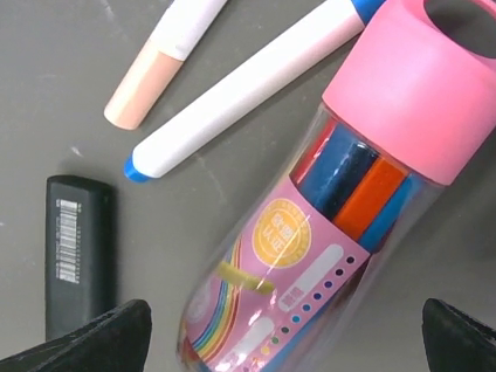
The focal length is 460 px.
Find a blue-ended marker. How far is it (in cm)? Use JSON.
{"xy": [342, 15], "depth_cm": 12.9}
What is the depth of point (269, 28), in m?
0.142
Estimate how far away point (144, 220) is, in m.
0.176
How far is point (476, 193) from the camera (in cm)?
15.1
